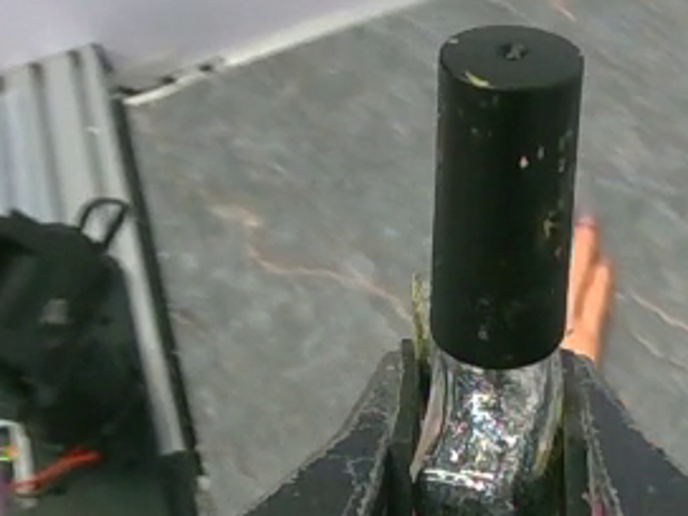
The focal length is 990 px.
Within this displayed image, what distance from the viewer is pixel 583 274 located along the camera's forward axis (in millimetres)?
568

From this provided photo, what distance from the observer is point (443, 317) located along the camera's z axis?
10.9cm

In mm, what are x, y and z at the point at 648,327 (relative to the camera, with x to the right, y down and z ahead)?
(177, 41, 556)

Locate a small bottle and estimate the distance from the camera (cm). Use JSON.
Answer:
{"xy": [507, 201], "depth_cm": 9.6}

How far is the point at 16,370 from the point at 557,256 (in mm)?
419

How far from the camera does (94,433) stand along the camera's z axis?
1.881ft

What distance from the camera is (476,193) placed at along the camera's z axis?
0.097 metres

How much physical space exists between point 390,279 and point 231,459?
141 mm

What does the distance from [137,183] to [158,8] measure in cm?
15.8

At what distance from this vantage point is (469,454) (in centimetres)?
10.9

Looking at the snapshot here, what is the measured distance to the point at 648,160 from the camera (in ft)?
2.038

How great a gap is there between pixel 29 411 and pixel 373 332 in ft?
0.625

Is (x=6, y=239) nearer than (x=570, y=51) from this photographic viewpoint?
No

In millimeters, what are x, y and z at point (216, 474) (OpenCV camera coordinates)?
(-68, 119, 568)

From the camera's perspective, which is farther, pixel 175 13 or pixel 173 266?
pixel 175 13

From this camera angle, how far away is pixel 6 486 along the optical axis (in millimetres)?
593

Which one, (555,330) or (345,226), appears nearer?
(555,330)

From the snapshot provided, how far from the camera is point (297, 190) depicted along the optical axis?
672mm
